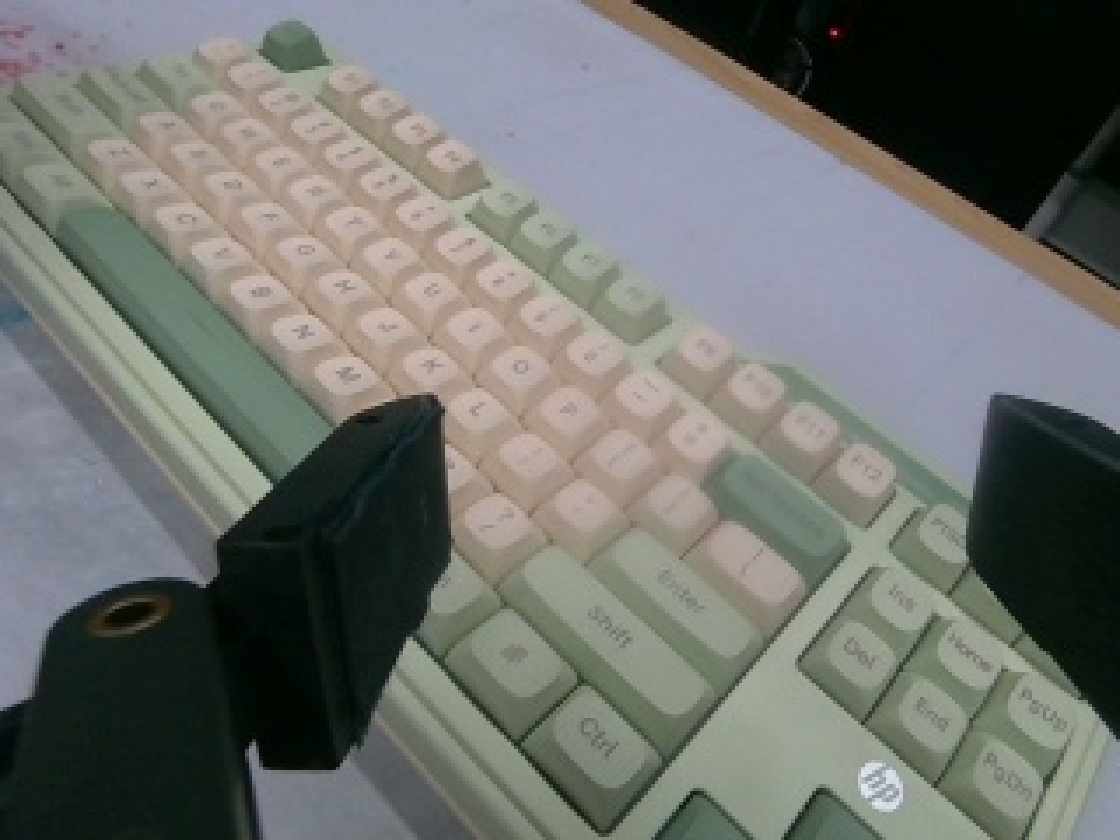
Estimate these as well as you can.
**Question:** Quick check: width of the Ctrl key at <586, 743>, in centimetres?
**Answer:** 2.1 centimetres.

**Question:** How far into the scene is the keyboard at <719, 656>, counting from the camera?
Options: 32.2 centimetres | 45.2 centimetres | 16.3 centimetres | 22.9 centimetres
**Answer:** 16.3 centimetres

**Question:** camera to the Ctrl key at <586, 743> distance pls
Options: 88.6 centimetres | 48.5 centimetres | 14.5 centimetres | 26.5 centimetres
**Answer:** 14.5 centimetres

